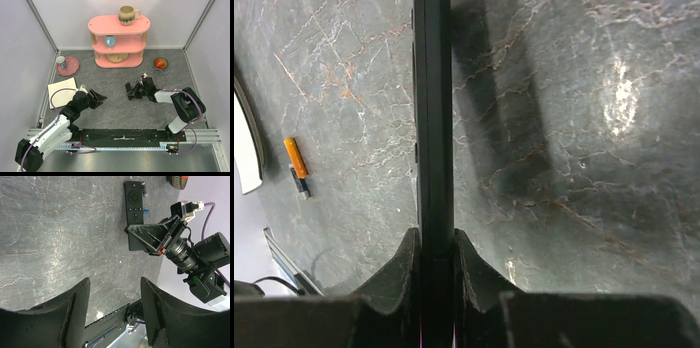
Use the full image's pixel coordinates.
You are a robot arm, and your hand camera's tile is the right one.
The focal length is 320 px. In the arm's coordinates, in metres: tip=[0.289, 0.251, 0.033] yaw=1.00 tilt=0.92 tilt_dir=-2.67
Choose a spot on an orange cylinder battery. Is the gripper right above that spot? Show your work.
Orange cylinder battery: pixel (296, 155)
Spot straight below the gripper: (472, 217)
Offset right in the image ≈ -0.243 m
Offset up in the image ≈ -0.028 m (measured in the arm's xy plane; from this camera angle, the point appears above the landing spot)
Image right, in the arm's axes = (cos(yaw), sin(yaw)) = (cos(1.00), sin(1.00)) = (0.540, 0.841)
Image up, in the arm's axes = (-sin(yaw), cos(yaw)) = (-0.841, 0.540)
Move = offset right * image right + offset up * image up = -0.243 * (0.540, 0.841) + (-0.028) * (-0.841, 0.540) = (-0.108, -0.219) m
Goal = tip + move = (0.289, 0.251) + (-0.108, -0.219) = (0.181, 0.032) m
Length of the move = sqrt((-0.108)^2 + (-0.219)^2) = 0.244 m
Lined up (within 0.02 m)? 0.244 >= 0.02, so no
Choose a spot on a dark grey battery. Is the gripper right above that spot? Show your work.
Dark grey battery: pixel (301, 184)
Spot straight below the gripper: (472, 217)
Offset right in the image ≈ -0.249 m
Offset up in the image ≈ -0.065 m (measured in the arm's xy plane; from this camera angle, the point appears above the landing spot)
Image right, in the arm's axes = (cos(yaw), sin(yaw)) = (cos(1.00), sin(1.00)) = (0.540, 0.841)
Image up, in the arm's axes = (-sin(yaw), cos(yaw)) = (-0.841, 0.540)
Move = offset right * image right + offset up * image up = -0.249 * (0.540, 0.841) + (-0.065) * (-0.841, 0.540) = (-0.080, -0.245) m
Goal = tip + move = (0.289, 0.251) + (-0.080, -0.245) = (0.209, 0.006) m
Length of the move = sqrt((-0.080)^2 + (-0.245)^2) = 0.258 m
Lined up (within 0.02 m)? 0.258 >= 0.02, so no
